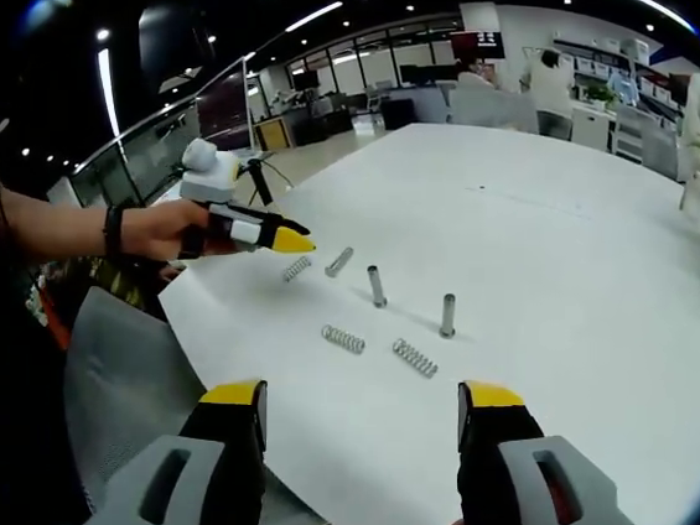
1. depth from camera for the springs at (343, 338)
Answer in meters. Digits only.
0.289
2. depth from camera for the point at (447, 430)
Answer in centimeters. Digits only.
18.5
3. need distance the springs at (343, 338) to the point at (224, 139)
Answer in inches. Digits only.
23.8
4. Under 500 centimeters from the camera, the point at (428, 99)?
yes
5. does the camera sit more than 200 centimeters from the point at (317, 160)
yes
